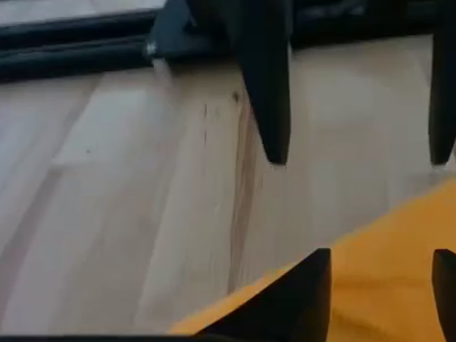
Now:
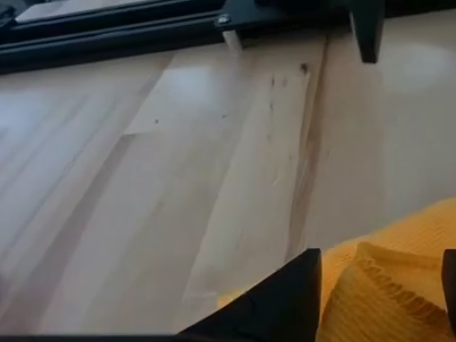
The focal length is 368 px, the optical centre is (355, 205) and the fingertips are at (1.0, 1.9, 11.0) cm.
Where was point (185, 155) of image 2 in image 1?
[121, 186]
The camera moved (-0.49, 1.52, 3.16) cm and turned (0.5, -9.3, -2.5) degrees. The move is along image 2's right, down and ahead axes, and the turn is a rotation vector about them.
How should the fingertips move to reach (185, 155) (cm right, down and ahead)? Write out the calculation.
Same point in image 1: (121, 186)
Lens distortion: small
Without the rotation = (121, 186) rotated by (-0.5, 9.3, 2.5) degrees = (199, 183)
Shift in y = 183 - 155 = 28 px
Pixels from centre = 183 - 205 = -22 px
Depth = (focal length * move down - pixels from centre * move ahead) / shift = (368 * 1.52 - (-22) * 3.16) / 28 = (559.36 - (-69.52)) / 28 = 628.88 / 28 = 22.5 cm
Right of the camera ~ -10.5 cm
Down from the camera ~ -3.1 cm
From the fingertips = (right, down, depth) - fingertips = (-10.5, -3.1, 22.5) - (1.0, 1.9, 11.0) = (-11.5, -5.0, 11.5) cm
Between the fingers? no
